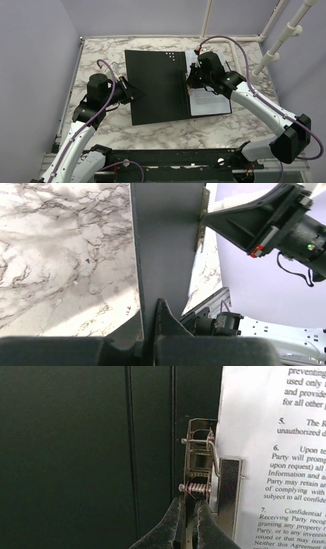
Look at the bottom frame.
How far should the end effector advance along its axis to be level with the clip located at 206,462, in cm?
1.0 cm.

